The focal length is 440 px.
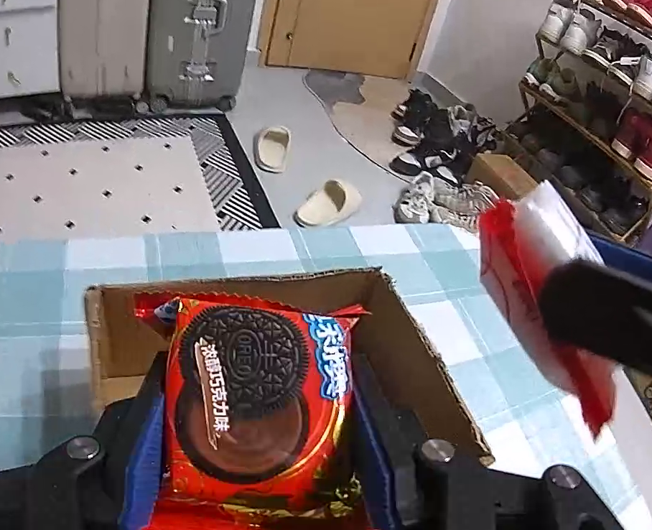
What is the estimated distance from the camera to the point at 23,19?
100.2cm

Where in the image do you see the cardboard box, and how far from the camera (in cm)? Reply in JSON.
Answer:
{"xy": [411, 347], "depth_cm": 28.3}

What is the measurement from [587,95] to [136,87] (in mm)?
1699

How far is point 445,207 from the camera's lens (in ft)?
4.744

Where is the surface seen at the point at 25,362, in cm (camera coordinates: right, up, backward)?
(-24.0, -8.2, -29.1)

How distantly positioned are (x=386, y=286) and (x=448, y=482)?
0.241m

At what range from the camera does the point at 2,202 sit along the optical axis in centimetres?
95.7

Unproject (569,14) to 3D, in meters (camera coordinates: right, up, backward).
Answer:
(0.945, 0.897, -1.263)

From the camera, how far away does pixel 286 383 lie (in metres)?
0.096

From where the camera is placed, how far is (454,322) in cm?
46.4

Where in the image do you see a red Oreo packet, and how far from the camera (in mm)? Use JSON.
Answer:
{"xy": [256, 411], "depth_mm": 92}

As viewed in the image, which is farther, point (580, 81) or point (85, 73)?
point (580, 81)

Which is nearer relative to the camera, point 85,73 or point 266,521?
point 266,521

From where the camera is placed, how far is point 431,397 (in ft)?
0.868

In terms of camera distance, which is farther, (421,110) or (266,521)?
(421,110)

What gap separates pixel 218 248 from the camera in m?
0.444

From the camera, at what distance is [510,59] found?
1933 mm

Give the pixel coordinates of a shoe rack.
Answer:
[626, 88]

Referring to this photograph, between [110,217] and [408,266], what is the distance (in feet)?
2.765

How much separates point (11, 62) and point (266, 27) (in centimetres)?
125.6
